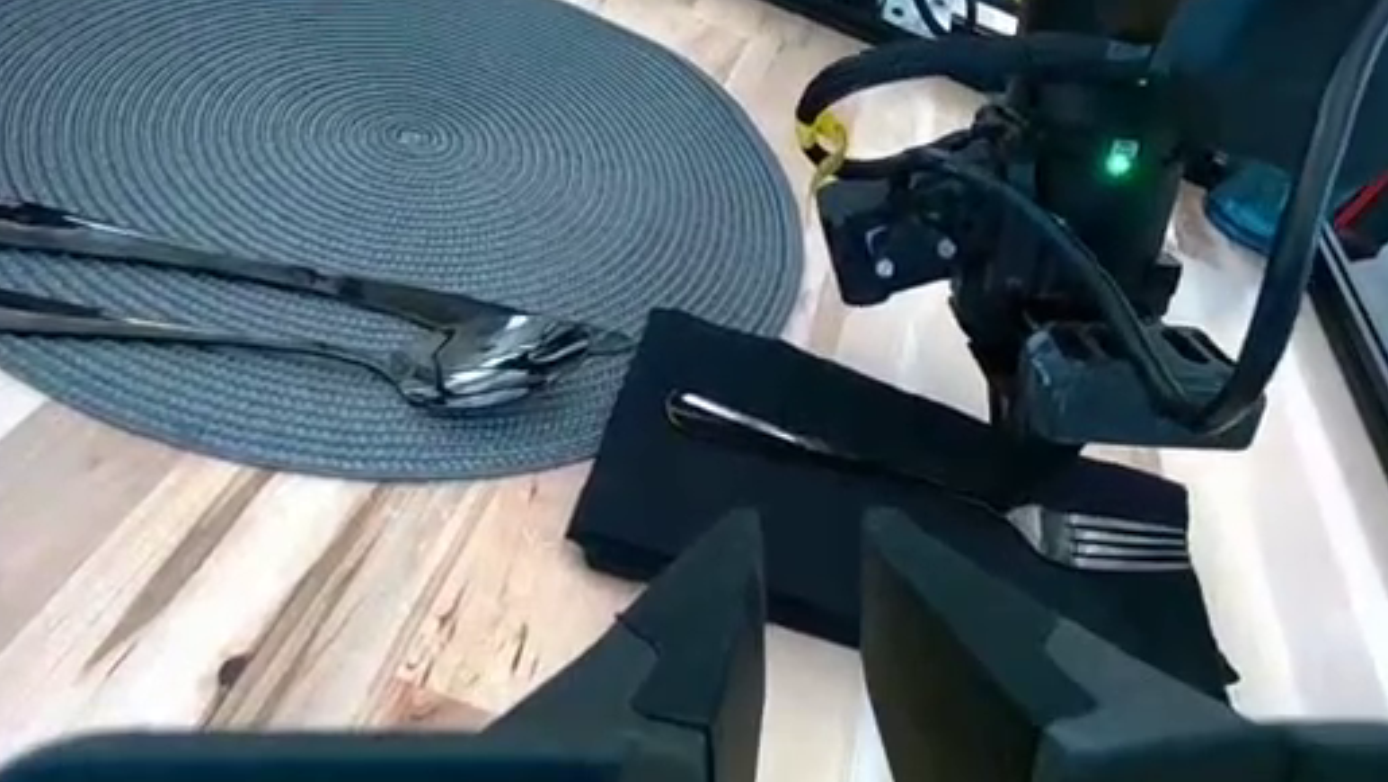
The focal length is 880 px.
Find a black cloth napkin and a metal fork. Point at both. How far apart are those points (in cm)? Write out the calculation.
Black cloth napkin: pixel (667, 481), depth ≈ 30.2 cm
Metal fork: pixel (1087, 543), depth ≈ 34.1 cm
Offset across the image ≈ 16.3 cm
Depth offset = 34.1 − 30.2 = 3.9 cm
Total distance = √(offset across the image² + depth offset²) = √(16.3² + 3.9²) = 16.8 cm
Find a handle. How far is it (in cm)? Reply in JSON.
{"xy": [14, 225], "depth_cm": 29.2}
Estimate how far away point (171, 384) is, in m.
0.275
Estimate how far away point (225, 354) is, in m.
0.289
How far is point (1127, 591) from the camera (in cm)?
33.2
